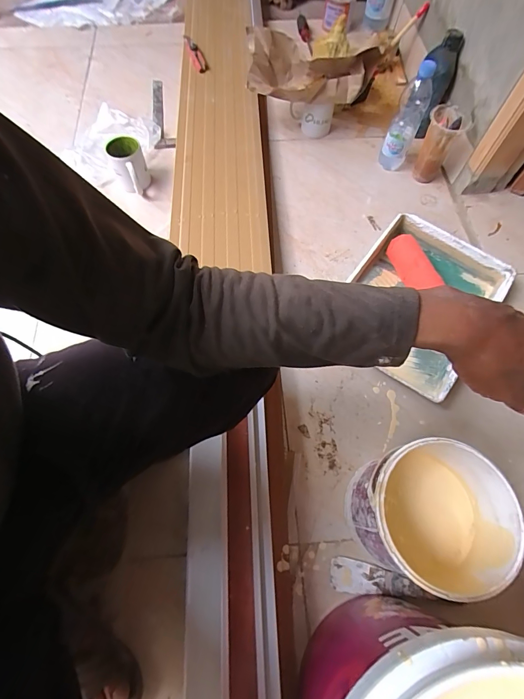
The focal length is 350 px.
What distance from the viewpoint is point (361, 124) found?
1009mm

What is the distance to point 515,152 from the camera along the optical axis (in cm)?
78.0

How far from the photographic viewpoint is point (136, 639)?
0.523 m

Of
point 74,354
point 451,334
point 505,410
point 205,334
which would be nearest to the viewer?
point 451,334

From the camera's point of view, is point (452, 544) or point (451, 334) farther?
point (452, 544)

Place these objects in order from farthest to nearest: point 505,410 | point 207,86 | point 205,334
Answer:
point 207,86 > point 505,410 > point 205,334

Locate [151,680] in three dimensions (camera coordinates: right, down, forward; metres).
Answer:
(-0.158, 0.474, 0.506)

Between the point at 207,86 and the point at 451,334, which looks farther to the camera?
the point at 207,86

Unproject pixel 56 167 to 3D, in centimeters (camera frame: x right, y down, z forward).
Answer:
(-13.5, -11.9, 23.1)

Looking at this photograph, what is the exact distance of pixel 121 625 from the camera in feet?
1.726

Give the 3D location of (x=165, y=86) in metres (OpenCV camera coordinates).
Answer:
(-0.286, -0.781, 1.050)

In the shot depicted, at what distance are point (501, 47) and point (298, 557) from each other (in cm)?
105.7

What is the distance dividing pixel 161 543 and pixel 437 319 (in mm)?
550

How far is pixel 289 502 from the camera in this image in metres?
0.606

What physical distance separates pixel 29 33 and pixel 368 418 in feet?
5.730

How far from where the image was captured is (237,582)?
498mm

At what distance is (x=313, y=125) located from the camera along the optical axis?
0.955 m

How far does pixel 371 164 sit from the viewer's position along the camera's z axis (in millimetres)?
926

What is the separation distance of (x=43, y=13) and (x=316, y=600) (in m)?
2.093

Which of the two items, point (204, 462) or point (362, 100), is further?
point (362, 100)

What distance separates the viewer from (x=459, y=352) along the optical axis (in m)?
0.257

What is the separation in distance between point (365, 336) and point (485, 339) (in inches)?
3.21

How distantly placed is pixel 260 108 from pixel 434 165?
45.8 centimetres
